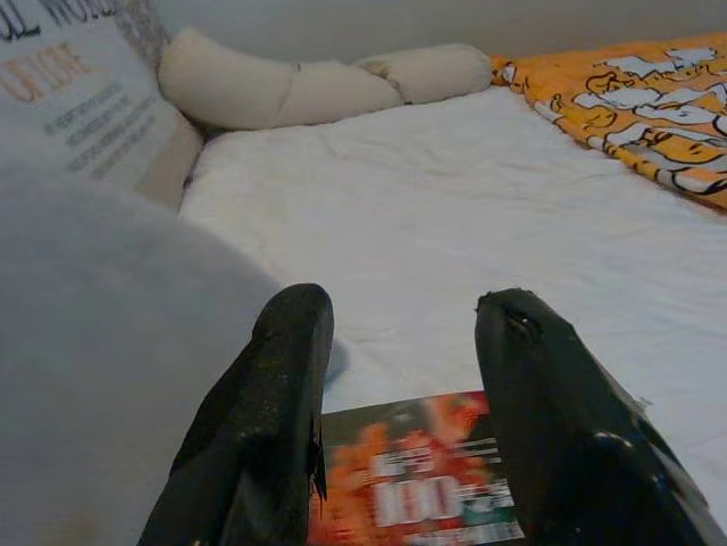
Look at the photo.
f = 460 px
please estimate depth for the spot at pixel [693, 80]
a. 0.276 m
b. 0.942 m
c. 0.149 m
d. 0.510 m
b. 0.942 m
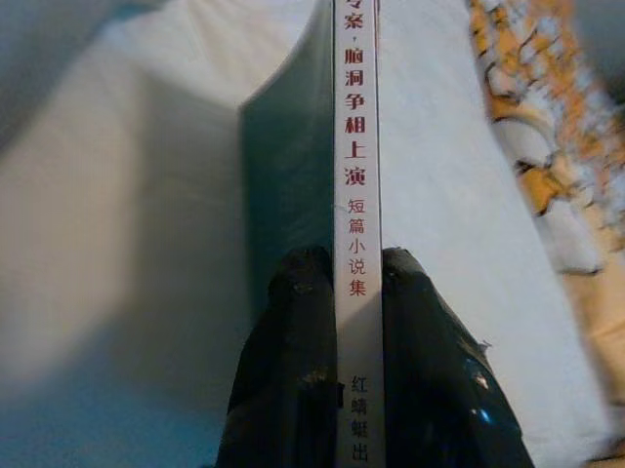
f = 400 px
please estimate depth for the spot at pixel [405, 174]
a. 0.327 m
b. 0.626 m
a. 0.327 m
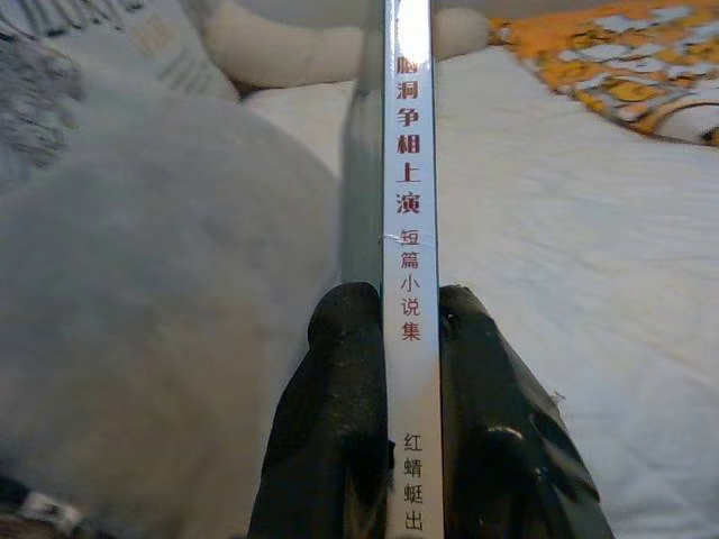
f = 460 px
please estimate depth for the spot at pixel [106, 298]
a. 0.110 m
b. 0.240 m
b. 0.240 m
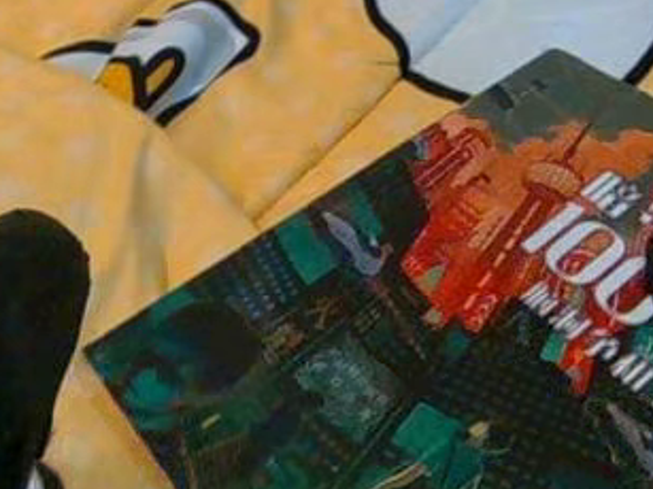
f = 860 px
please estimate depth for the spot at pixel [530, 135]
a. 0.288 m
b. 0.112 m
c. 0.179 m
a. 0.288 m
